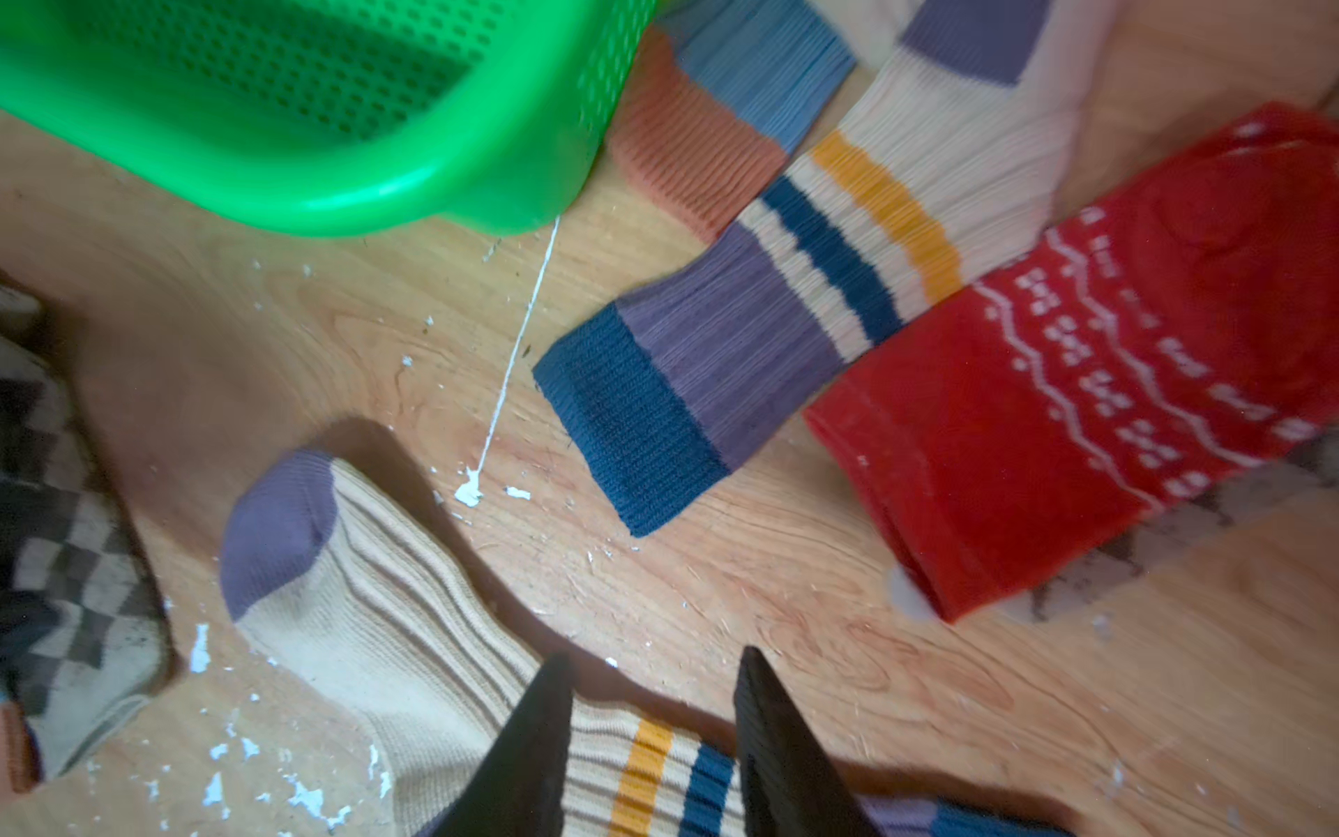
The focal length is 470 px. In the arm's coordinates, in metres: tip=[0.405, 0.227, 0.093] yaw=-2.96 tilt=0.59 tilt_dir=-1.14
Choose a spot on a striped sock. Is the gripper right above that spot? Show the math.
Striped sock: at (913, 201)
Spot straight below the gripper: (693, 582)
Error right in the picture ≈ 0.075 m
Error up in the picture ≈ 0.121 m
Picture right, in the arm's axes = (cos(yaw), sin(yaw)) = (cos(-2.96), sin(-2.96)) = (-0.984, -0.181)
Picture up, in the arm's axes = (-sin(yaw), cos(yaw)) = (0.181, -0.984)
Move = error right * picture right + error up * picture up = 0.075 * (-0.984, -0.181) + 0.121 * (0.181, -0.984) = (-0.052, -0.133) m
Target = tip + move = (0.405, 0.227) + (-0.052, -0.133) = (0.353, 0.094) m
Distance to move = sqrt((-0.052)^2 + (-0.133)^2) = 0.143 m
Lined up (within 0.02 m)? 0.143 >= 0.02, so no
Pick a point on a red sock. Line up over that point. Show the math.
Red sock: at (1132, 364)
Spot straight below the gripper: (693, 582)
Error right in the picture ≈ 0.134 m
Error up in the picture ≈ 0.069 m
Picture right, in the arm's axes = (cos(yaw), sin(yaw)) = (cos(-2.96), sin(-2.96)) = (-0.984, -0.181)
Picture up, in the arm's axes = (-sin(yaw), cos(yaw)) = (0.181, -0.984)
Move = error right * picture right + error up * picture up = 0.134 * (-0.984, -0.181) + 0.069 * (0.181, -0.984) = (-0.119, -0.092) m
Target = tip + move = (0.405, 0.227) + (-0.119, -0.092) = (0.286, 0.135) m
Distance to move = sqrt((-0.119)^2 + (-0.092)^2) = 0.150 m
Lined up to begin with (within 0.02 m)? 0.150 >= 0.02, so no
